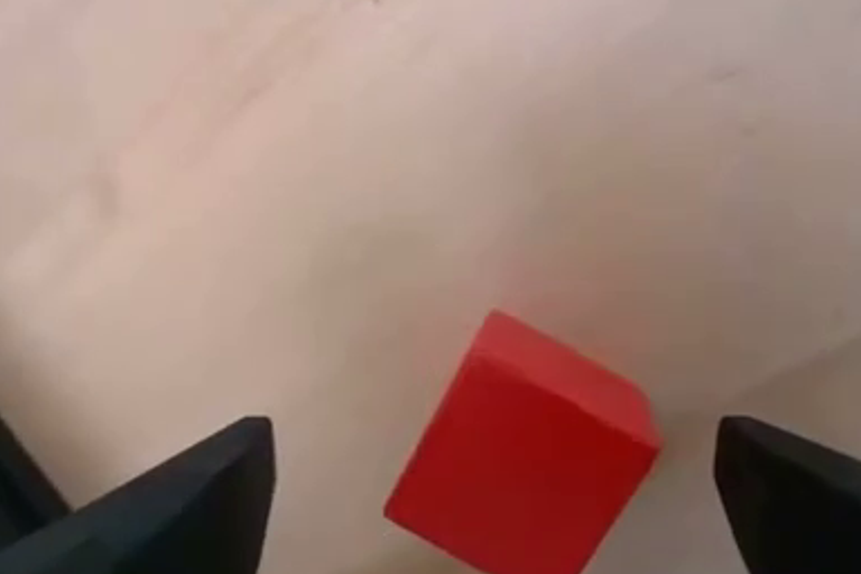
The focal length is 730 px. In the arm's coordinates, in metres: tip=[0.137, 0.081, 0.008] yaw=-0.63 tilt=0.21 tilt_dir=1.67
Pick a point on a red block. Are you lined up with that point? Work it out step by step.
Red block: at (539, 447)
Where the gripper would land: (489, 459)
Offset right in the picture ~ 0.007 m
Offset up in the picture ~ 0.005 m
Picture right, in the arm's axes = (cos(yaw), sin(yaw)) = (cos(-0.63), sin(-0.63)) = (0.808, -0.589)
Picture up, in the arm's axes = (-sin(yaw), cos(yaw)) = (0.589, 0.808)
Move = offset right * picture right + offset up * picture up = 0.007 * (0.808, -0.589) + 0.005 * (0.589, 0.808) = (0.009, 0.000) m
Target = tip + move = (0.137, 0.081) + (0.009, 0.000) = (0.146, 0.081) m
Length of the move = sqrt(0.009**2 + 0.000**2) = 0.009 m
Lined up (within 0.02 m)? 0.009 < 0.02, so yes
